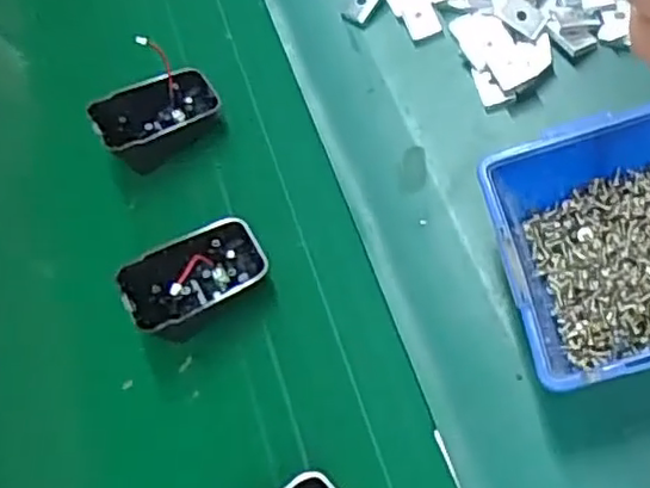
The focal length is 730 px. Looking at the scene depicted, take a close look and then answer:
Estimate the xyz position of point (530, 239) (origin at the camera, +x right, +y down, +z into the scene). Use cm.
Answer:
(10.3, -0.2, 36.0)

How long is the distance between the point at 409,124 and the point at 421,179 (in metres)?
0.036

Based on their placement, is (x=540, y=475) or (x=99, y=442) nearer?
(x=540, y=475)

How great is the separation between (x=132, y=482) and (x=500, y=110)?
26.9cm

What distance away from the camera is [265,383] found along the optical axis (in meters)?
0.400

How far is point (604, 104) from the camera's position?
38.9 centimetres

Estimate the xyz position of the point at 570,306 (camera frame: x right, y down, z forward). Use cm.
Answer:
(11.8, 3.0, 34.4)

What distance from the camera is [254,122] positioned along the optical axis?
46.3 cm

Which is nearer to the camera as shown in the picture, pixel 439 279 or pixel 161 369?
pixel 439 279

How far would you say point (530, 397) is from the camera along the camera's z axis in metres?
0.342

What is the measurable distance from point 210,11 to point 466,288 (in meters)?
0.277

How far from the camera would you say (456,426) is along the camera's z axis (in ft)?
1.138

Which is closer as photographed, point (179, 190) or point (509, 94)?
point (509, 94)

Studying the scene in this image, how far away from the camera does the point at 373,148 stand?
0.421 meters

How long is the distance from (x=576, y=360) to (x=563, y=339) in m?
0.012

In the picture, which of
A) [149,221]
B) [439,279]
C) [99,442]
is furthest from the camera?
[149,221]

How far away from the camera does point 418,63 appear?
0.437 meters

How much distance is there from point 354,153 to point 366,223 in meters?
0.043

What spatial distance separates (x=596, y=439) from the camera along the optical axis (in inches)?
12.86

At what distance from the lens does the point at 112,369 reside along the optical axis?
43.1 cm

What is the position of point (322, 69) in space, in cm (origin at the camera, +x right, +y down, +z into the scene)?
(-0.1, -10.7, 45.1)

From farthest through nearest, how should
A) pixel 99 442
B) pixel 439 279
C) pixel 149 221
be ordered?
pixel 149 221, pixel 99 442, pixel 439 279
